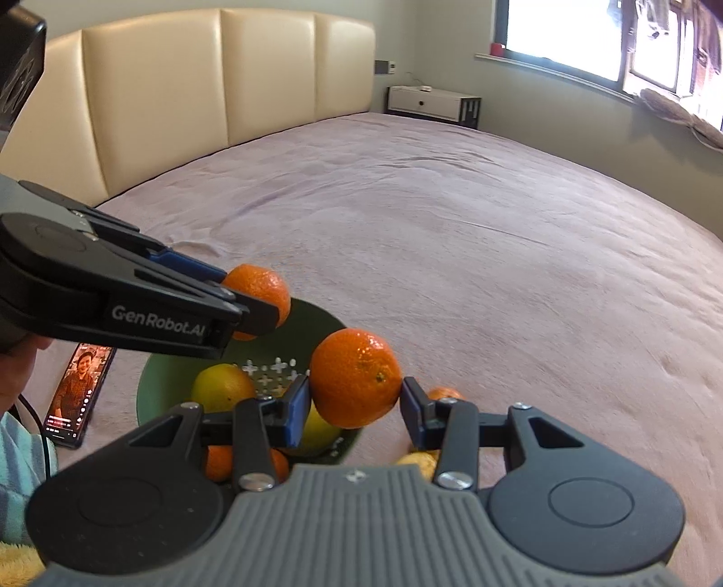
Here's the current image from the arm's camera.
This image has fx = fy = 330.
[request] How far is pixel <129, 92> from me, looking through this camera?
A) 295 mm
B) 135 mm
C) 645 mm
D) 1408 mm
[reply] C) 645 mm
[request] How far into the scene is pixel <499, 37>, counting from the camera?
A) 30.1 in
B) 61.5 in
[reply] B) 61.5 in
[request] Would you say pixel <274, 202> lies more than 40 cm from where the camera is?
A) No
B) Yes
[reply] B) Yes
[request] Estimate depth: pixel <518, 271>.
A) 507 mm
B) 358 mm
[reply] A) 507 mm
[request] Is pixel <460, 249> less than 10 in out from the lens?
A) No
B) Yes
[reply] A) No
